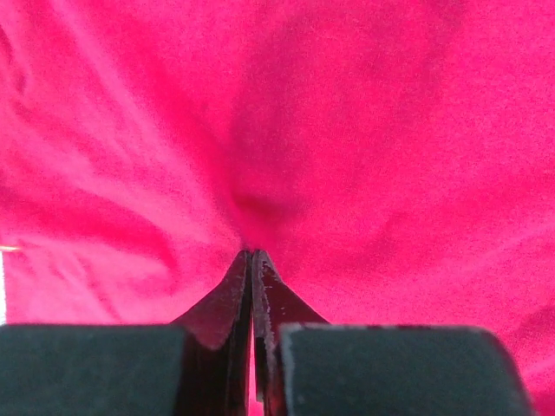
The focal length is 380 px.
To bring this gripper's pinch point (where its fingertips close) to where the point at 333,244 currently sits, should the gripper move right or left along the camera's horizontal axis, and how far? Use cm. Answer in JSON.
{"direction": "right", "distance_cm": 3.2}

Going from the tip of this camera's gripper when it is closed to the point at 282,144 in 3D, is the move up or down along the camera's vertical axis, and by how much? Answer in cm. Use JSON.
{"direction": "up", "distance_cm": 4.4}

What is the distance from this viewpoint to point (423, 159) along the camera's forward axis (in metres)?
0.13

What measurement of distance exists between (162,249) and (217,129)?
64 millimetres

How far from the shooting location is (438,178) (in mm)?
135

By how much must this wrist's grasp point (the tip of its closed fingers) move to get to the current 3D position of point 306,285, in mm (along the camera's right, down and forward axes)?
(22, 13, 12)

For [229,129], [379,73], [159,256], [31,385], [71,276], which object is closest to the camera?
[31,385]

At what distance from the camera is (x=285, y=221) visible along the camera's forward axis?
155mm

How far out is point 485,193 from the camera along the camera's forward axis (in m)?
0.13

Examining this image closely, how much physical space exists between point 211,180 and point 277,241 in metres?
0.04

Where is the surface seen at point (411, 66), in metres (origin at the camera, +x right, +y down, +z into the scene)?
(0.044, -0.047, 0.126)

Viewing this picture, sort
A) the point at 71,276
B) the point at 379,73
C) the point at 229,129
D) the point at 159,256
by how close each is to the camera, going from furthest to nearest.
1. the point at 71,276
2. the point at 159,256
3. the point at 229,129
4. the point at 379,73

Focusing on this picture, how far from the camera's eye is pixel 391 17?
0.405 ft

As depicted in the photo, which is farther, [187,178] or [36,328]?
[187,178]

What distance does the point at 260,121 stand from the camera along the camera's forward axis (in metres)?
0.14

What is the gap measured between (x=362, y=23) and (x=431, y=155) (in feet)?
0.16

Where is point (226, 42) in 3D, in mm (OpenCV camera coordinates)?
(-19, -62, 138)

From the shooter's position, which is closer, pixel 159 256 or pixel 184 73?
pixel 184 73

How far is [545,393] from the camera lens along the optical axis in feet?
0.48

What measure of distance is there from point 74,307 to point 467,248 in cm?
20.2

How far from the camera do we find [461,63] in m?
0.12

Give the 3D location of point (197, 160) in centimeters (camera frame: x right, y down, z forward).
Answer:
(-3.3, -1.9, 15.3)

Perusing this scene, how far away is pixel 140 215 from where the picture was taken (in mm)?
172

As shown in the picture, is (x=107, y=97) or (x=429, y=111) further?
(x=107, y=97)

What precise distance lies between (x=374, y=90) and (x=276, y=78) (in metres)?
0.04

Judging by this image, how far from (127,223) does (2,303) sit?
12.6cm

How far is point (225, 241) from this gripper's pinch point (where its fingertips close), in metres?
0.02
